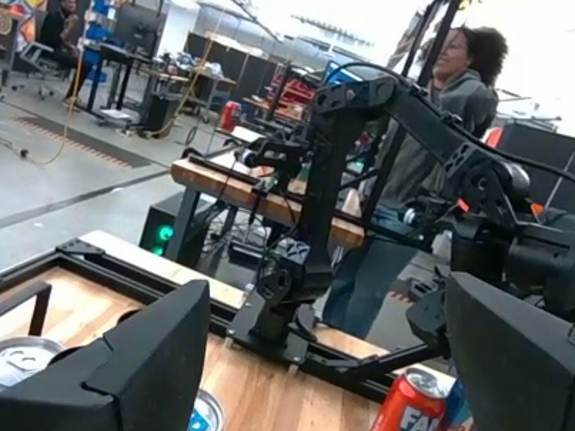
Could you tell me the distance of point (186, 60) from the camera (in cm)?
560.8

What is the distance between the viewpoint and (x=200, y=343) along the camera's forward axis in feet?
0.315

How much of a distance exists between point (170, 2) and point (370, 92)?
562.0 cm

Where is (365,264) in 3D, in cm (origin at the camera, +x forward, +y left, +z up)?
(209.6, -35.2, -22.3)

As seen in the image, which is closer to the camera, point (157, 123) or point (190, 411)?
point (190, 411)

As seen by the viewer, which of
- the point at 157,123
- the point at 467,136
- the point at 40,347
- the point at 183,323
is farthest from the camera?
the point at 157,123

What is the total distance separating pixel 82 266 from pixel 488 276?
61.3 cm

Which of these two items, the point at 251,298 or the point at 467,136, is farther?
the point at 251,298

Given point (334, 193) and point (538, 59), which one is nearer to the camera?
point (334, 193)

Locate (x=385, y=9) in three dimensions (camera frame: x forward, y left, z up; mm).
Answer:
(4953, -1043, 2193)

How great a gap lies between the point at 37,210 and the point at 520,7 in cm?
463.7

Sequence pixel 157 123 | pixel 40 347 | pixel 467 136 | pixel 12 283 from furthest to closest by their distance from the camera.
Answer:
pixel 157 123, pixel 12 283, pixel 467 136, pixel 40 347

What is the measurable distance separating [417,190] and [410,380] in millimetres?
1521

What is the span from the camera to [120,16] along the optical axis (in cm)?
543.9

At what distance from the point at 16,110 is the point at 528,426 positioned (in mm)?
6212

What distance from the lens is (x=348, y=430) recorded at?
62.5 cm

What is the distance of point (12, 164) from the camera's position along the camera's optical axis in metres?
3.765

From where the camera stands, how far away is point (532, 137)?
4407mm

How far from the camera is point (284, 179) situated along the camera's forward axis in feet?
6.215

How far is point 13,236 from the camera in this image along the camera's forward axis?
2.690 m

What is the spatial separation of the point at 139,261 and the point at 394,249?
1418 millimetres

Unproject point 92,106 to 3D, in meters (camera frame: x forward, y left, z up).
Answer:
(5.944, 2.547, 1.419)

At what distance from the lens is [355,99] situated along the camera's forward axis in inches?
24.64
